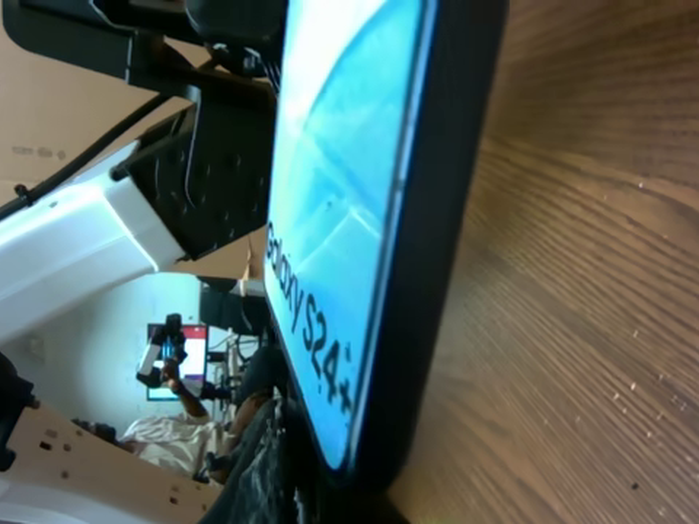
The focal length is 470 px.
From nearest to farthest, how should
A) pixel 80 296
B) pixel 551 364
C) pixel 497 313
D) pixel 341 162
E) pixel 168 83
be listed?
1. pixel 341 162
2. pixel 168 83
3. pixel 80 296
4. pixel 551 364
5. pixel 497 313

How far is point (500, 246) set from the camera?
0.31 meters

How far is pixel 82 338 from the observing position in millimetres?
3447

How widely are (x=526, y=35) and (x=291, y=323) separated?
0.28 metres

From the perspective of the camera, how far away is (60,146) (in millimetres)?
707

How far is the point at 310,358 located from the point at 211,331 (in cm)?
354.0

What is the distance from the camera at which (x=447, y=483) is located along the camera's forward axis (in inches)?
14.01

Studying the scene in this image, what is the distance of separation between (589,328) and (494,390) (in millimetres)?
91

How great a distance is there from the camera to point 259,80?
225mm

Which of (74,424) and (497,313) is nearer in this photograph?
(497,313)

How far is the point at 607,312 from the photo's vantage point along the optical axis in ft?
0.75

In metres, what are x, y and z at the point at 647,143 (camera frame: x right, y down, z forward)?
(0.129, -0.052, 0.212)

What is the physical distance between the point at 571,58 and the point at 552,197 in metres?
0.07

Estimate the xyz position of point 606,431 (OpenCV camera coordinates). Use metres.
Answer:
(0.118, 0.078, 0.224)

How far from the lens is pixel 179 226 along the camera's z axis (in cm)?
22.0

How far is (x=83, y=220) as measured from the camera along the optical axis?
8.66 inches

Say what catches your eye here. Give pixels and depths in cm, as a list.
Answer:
- phone [353,219]: 5.9 cm

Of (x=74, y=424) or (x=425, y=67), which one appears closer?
(x=425, y=67)
